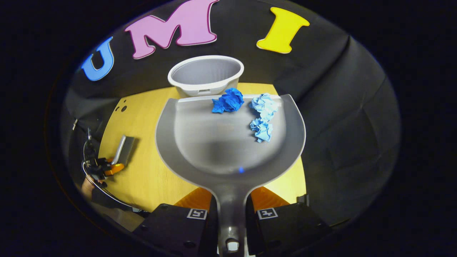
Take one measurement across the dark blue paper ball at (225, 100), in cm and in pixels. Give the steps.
Real size: about 4.7 cm
Opposite edges: (212, 101), (242, 99)
Size in the image = sqrt((242 - 212)^2 + (101 - 99)^2) = 30 px
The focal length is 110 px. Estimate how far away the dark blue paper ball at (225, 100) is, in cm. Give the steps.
Distance = focal length * real size / size in the image = 110 * 4.7 / 30 = 17.2 cm
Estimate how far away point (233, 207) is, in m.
0.084
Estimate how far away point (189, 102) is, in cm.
17.9
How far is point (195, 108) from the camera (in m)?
0.181
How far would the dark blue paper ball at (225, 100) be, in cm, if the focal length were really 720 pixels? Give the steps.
Distance = focal length * real size / size in the image = 720 * 4.7 / 30 = 112.8 cm
